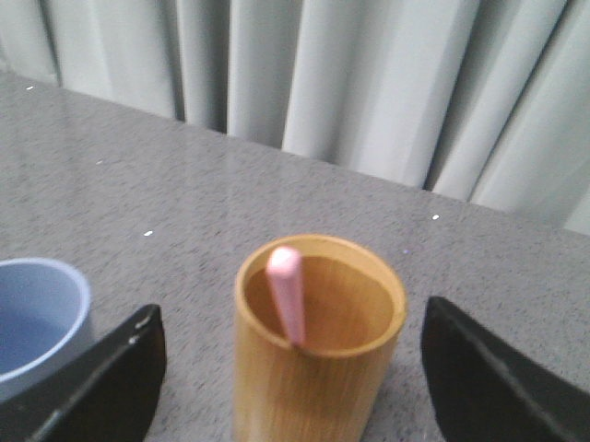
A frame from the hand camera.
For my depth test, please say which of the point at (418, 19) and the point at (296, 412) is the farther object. the point at (418, 19)
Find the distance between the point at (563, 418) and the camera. about 6.4 cm
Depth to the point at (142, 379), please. about 9.5 cm
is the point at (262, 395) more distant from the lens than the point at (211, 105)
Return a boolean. false
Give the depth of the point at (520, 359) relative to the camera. about 8.3 cm
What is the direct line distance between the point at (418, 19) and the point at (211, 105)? about 29.1 cm
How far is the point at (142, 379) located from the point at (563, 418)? about 7.6 cm
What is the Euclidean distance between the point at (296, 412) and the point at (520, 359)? about 15.2 cm
